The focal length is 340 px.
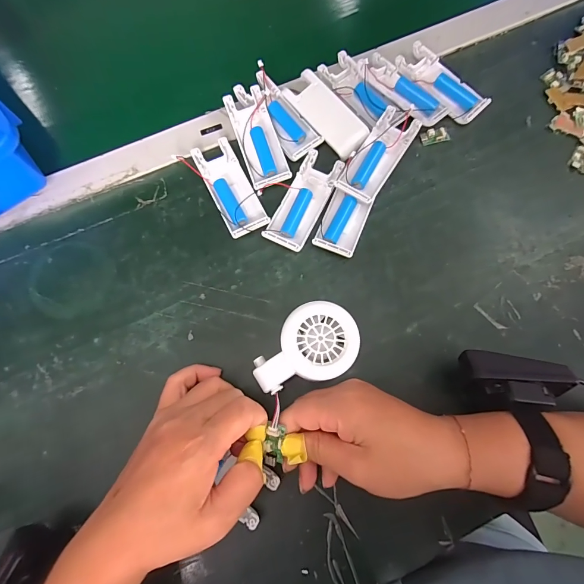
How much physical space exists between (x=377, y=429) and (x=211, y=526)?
11.3cm

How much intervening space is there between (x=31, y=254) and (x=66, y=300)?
5.9 centimetres

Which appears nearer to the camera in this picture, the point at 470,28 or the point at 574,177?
the point at 574,177

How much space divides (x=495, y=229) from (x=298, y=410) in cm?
25.4

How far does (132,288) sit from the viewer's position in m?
0.311

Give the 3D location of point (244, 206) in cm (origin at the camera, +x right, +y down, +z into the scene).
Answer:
(-4.6, -8.4, 32.8)

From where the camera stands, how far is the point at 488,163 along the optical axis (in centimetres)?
34.3

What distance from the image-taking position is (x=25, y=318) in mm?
302

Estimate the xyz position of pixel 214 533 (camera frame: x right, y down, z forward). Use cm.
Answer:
(-4.5, 14.0, 19.6)

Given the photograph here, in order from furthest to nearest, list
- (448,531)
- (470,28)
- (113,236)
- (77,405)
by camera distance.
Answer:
(470,28)
(113,236)
(77,405)
(448,531)

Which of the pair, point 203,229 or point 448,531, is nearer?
point 448,531

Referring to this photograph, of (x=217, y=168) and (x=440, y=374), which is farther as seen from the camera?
(x=217, y=168)

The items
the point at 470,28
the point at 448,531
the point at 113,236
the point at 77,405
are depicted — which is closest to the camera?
the point at 448,531

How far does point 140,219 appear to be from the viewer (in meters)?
0.329

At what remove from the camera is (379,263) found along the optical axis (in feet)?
1.028

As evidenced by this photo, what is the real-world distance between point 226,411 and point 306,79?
0.333 metres

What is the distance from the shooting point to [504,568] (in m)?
0.230

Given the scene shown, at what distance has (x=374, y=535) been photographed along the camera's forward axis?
0.254 m

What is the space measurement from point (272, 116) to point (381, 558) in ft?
1.311

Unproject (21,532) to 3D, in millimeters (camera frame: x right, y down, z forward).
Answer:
(-180, 160, 229)

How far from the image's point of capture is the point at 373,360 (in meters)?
0.292

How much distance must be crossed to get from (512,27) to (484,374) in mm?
414

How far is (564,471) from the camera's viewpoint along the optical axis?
0.680 feet
